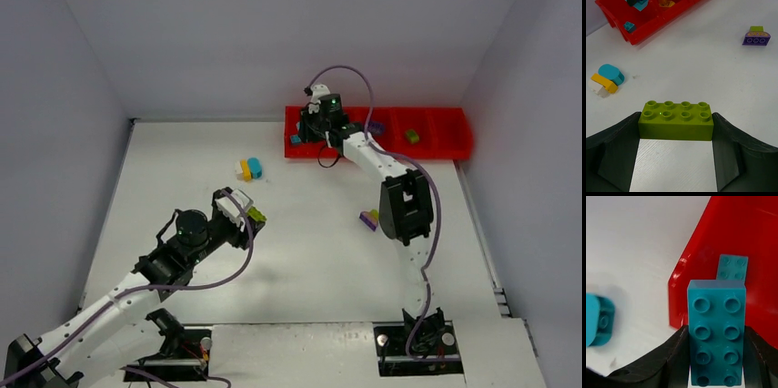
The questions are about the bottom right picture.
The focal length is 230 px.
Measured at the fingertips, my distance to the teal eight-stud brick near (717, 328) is 2.0 cm.
